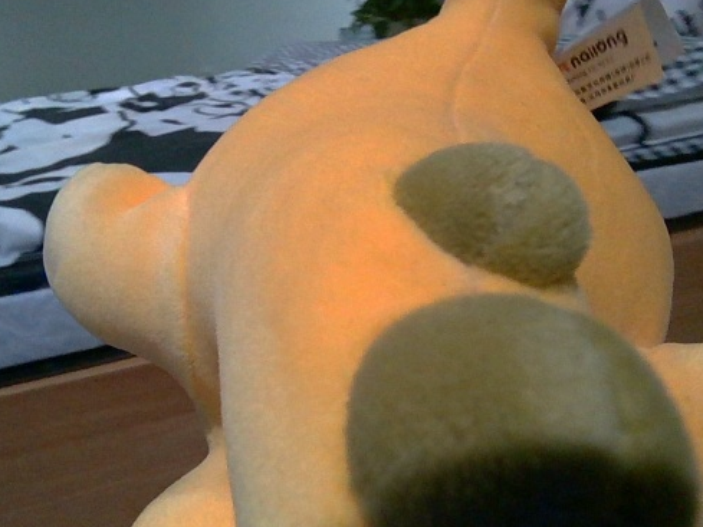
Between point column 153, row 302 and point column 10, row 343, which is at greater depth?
point column 10, row 343
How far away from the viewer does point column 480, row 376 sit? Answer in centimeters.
6 cm
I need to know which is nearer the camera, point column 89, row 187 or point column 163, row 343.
point column 163, row 343
